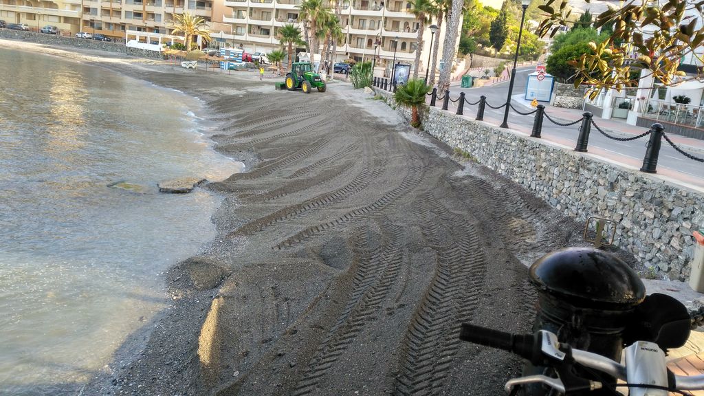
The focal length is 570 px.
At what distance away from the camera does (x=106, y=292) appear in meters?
8.18

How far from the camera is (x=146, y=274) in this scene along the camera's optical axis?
29.2 feet

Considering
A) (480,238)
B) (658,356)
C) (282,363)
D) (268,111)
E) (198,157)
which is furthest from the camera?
(268,111)

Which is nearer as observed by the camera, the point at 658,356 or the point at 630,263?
the point at 658,356

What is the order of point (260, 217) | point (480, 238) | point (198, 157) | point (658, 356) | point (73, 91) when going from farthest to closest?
point (73, 91) → point (198, 157) → point (260, 217) → point (480, 238) → point (658, 356)

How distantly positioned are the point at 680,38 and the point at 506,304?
3.96 meters

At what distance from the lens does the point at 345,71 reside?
212 ft

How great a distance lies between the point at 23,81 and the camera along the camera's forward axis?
3778cm

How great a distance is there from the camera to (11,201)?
39.2 ft

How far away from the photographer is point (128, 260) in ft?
30.8

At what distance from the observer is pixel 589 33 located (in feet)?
166

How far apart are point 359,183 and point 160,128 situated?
13037mm

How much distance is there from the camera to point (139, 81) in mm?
47969

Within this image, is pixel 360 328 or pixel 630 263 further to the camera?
pixel 630 263

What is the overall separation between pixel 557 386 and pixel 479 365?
153 inches

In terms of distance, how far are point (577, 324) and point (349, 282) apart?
5.78m

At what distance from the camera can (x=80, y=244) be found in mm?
9938

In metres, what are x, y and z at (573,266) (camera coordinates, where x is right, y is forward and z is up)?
(0.82, 2.10, -0.25)

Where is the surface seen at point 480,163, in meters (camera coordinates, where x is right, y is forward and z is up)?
(3.49, 15.38, 0.93)

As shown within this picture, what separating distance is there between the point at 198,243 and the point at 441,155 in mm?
9533

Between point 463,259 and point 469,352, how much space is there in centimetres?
304

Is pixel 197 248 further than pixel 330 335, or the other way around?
pixel 197 248

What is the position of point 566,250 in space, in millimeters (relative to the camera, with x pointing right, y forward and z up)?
(854, 2246, -209)
